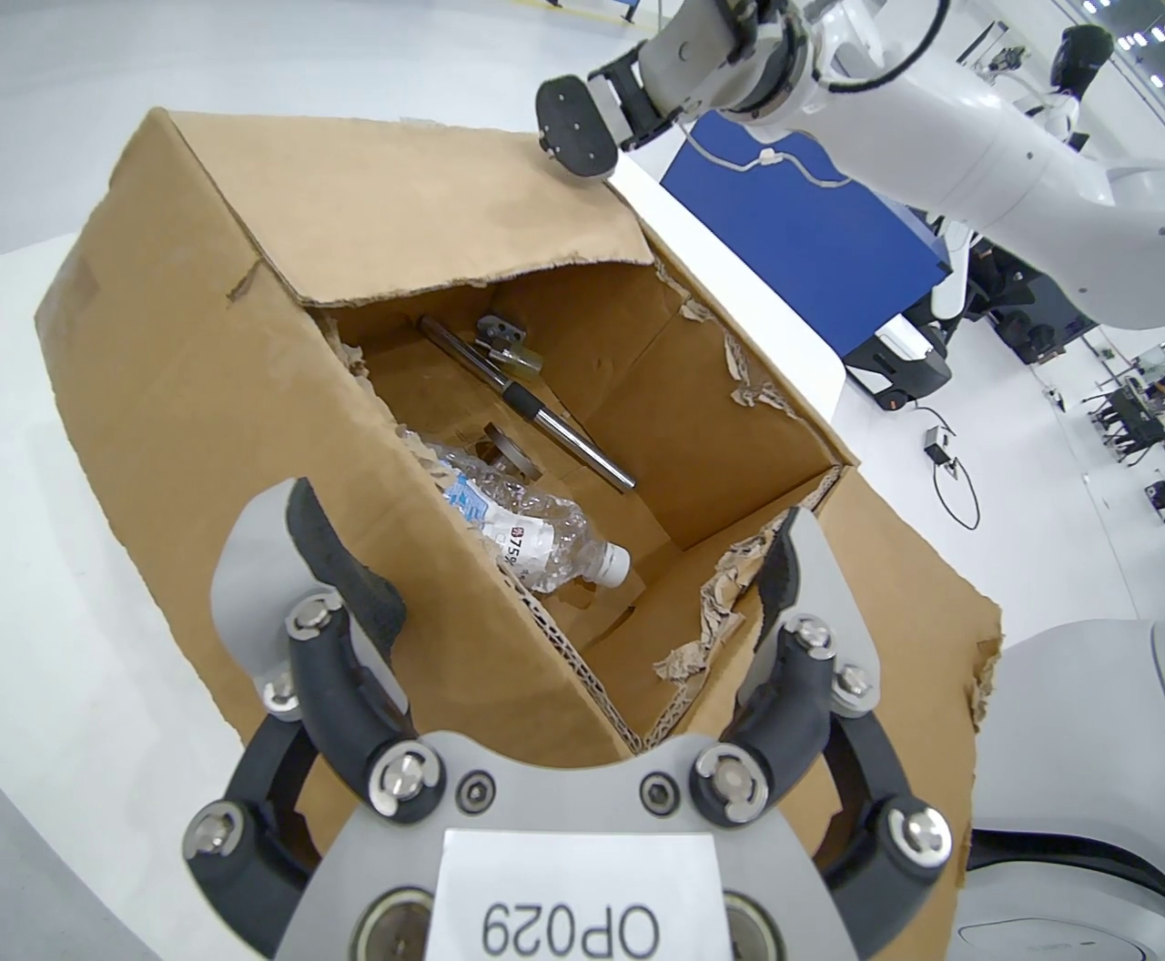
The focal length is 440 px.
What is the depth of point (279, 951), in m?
0.046
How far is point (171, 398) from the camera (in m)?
0.151
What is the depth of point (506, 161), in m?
0.243
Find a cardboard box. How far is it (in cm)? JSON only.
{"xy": [237, 241], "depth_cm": 14.0}
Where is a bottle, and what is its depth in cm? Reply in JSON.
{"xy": [543, 535], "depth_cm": 26.8}
